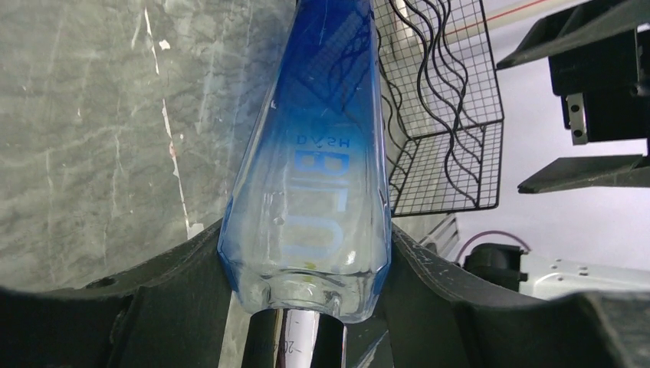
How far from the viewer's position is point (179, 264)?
89 mm

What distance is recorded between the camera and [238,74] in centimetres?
26.7

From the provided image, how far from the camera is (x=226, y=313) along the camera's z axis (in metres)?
0.12

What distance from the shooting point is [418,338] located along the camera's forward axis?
3.31 inches

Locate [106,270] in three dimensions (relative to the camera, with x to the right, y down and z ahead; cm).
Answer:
(-11.7, 4.5, 17.7)

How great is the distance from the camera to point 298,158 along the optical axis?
136 mm

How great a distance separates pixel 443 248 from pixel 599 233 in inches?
11.23

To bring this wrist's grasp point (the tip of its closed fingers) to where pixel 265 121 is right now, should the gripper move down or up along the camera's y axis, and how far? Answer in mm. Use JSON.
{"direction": "up", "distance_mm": 47}

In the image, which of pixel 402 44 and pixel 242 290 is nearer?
pixel 242 290

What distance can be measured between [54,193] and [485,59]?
50.7 centimetres

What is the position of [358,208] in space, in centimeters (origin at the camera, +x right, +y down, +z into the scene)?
(1.3, 0.8, 12.3)

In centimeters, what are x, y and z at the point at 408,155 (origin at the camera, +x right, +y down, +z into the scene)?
(13.4, -4.9, 52.8)

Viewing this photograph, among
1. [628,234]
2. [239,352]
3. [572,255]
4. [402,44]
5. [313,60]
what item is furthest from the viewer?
[572,255]

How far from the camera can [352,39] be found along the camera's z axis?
20.1 centimetres

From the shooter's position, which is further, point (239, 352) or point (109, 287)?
point (239, 352)

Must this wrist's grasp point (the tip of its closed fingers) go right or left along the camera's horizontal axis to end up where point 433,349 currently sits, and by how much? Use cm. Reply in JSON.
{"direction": "right", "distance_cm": 3.1}

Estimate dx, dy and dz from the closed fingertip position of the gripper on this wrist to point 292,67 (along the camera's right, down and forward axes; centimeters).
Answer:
(-1.1, -8.1, 2.9)

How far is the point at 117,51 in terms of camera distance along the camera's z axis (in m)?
0.19

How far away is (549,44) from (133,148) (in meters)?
0.26

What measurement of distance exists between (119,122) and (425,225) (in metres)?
0.52

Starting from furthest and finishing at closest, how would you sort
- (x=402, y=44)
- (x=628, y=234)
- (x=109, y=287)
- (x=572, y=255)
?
(x=572, y=255) → (x=628, y=234) → (x=402, y=44) → (x=109, y=287)

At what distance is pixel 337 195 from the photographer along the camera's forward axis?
0.412 ft

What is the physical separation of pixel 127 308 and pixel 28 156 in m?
0.14

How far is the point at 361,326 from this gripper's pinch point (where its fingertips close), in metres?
0.28

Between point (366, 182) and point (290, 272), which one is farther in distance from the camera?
point (366, 182)

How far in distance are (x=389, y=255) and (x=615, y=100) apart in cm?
24.5

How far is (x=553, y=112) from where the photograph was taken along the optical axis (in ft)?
2.06
